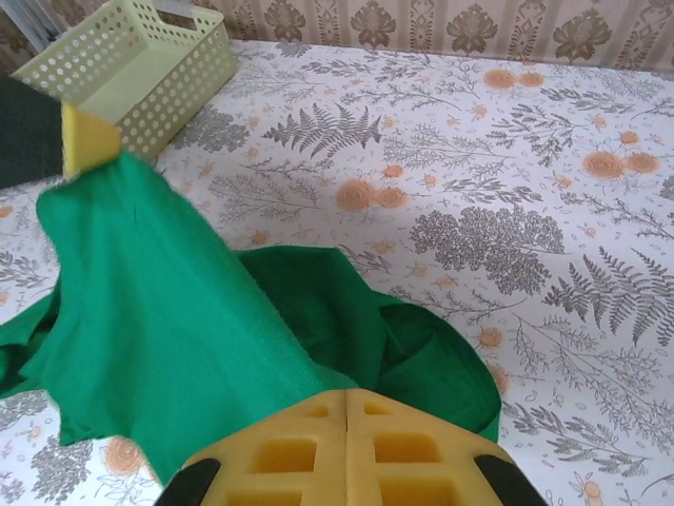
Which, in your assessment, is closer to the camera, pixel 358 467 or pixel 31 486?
pixel 358 467

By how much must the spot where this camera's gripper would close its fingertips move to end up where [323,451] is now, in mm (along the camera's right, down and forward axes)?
(-4, -4, -27)

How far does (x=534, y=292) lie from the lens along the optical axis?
39.5cm

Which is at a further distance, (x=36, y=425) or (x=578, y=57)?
(x=578, y=57)

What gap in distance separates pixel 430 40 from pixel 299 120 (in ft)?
0.77

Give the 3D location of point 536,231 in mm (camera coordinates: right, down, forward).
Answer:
(206, -22, 428)

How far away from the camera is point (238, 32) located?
0.68 meters

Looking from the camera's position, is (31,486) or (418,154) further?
(418,154)

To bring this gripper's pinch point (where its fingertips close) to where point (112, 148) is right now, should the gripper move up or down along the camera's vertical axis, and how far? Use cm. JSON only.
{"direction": "up", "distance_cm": 9.2}

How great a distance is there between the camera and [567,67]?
0.54 m

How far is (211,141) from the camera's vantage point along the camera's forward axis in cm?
55.2

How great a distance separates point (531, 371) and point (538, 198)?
19.2 cm

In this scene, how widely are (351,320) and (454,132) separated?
28.8 centimetres

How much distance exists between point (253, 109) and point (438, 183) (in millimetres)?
284

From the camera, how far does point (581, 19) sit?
1.708 feet

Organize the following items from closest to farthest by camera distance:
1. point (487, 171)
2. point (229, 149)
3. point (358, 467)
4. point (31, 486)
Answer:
1. point (358, 467)
2. point (31, 486)
3. point (487, 171)
4. point (229, 149)

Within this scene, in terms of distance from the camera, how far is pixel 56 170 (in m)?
0.20

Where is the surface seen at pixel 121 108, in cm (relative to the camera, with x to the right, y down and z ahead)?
(-32.6, -21.6, 60.8)

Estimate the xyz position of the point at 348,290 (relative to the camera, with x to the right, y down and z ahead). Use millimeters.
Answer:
(7, 34, 373)

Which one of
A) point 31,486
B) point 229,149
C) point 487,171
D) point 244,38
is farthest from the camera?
point 244,38

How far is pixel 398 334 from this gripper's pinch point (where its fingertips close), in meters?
0.29

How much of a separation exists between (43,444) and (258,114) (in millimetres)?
446

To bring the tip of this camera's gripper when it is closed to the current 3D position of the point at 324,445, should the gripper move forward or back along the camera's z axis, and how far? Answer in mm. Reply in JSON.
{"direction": "back", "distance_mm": 26}

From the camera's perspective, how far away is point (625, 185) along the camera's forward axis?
0.44 m

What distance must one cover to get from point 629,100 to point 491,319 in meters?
0.35

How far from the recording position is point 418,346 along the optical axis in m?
0.37

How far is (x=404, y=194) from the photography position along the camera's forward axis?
472 millimetres
